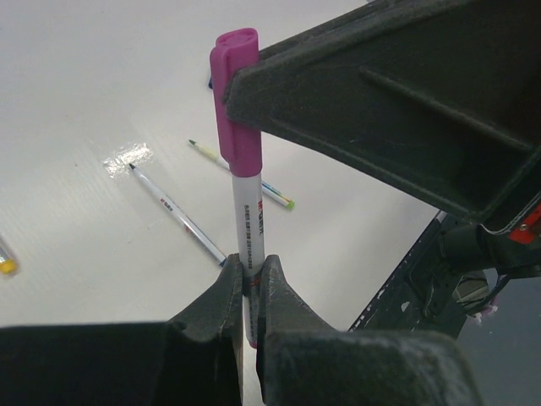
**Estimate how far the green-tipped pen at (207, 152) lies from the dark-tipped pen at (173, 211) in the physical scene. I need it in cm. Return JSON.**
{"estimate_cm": 7.6}

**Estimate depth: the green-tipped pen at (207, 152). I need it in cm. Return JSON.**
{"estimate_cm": 35.0}

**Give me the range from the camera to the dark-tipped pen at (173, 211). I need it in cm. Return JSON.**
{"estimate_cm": 31.3}

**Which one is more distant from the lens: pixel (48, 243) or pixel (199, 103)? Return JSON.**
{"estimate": "pixel (199, 103)"}

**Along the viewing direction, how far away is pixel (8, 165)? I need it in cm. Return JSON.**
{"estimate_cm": 26.6}

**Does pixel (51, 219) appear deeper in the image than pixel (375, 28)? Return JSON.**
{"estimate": true}

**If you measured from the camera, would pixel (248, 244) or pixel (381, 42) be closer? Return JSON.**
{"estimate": "pixel (381, 42)"}

